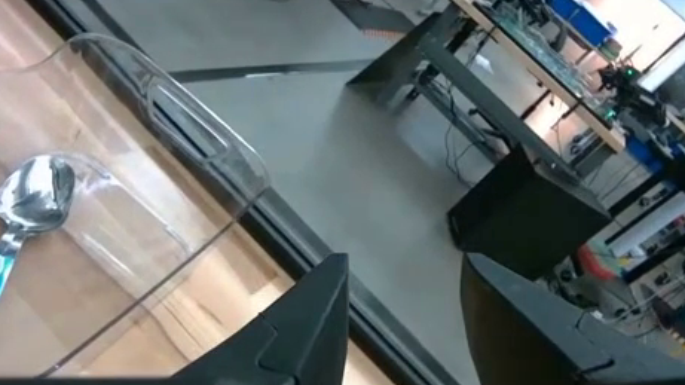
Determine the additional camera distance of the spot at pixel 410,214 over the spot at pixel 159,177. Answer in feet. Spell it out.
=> six feet
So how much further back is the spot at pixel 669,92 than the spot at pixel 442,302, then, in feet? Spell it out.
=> six feet
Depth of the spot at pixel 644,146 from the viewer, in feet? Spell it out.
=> nine feet
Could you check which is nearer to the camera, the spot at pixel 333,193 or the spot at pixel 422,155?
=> the spot at pixel 333,193
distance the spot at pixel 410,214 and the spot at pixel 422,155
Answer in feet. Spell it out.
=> two feet
